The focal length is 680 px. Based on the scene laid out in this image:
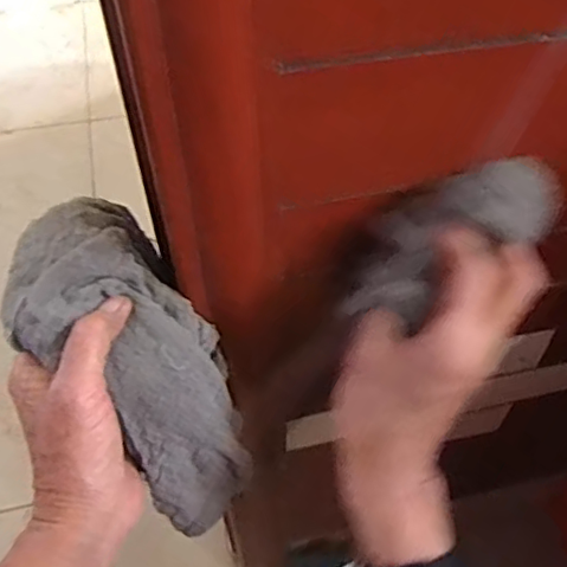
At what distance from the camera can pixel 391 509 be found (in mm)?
331

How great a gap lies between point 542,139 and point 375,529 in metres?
0.216

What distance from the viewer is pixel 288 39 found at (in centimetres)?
26.3

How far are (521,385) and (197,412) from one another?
32.7cm

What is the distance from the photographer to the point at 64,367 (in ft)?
1.090

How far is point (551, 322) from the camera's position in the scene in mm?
502

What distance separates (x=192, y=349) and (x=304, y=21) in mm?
176

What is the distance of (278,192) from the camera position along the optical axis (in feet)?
1.079

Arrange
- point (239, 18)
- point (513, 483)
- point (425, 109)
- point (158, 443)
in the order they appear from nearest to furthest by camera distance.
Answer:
point (239, 18) → point (425, 109) → point (158, 443) → point (513, 483)

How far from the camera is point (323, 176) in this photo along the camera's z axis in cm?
32.7

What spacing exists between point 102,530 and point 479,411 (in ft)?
1.227

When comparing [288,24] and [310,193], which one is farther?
[310,193]

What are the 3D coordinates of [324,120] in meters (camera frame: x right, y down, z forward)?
(0.019, -0.074, 0.303)

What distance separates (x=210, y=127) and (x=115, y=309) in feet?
0.385

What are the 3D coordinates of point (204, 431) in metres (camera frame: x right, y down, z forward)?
(-0.041, 0.077, 0.358)

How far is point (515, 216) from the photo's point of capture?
33.1cm

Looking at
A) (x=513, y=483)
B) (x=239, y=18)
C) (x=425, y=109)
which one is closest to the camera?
(x=239, y=18)

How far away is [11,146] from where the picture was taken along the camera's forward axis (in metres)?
1.313

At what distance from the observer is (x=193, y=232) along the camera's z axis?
341mm

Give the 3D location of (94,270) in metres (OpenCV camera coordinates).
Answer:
(-0.096, -0.007, 0.350)

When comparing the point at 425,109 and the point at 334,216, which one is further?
the point at 334,216

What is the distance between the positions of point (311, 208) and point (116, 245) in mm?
104

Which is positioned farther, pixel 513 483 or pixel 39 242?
pixel 513 483
